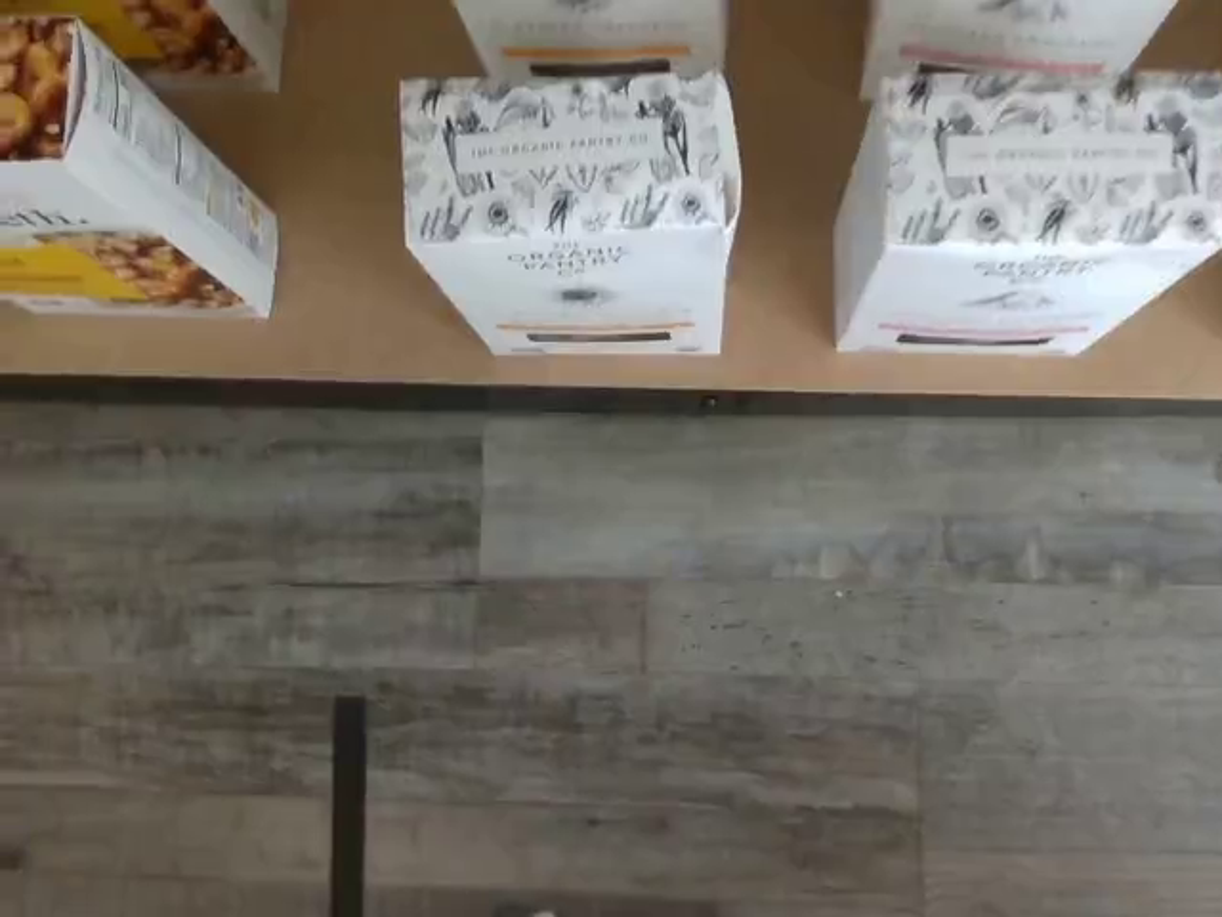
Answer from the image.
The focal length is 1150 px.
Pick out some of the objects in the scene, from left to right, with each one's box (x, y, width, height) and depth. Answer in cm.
yellow and white box: [0, 17, 279, 300]; 45.7 cm
white patterned box: [401, 73, 340, 282]; 42.1 cm
white patterned box: [834, 75, 388, 280]; 41.2 cm

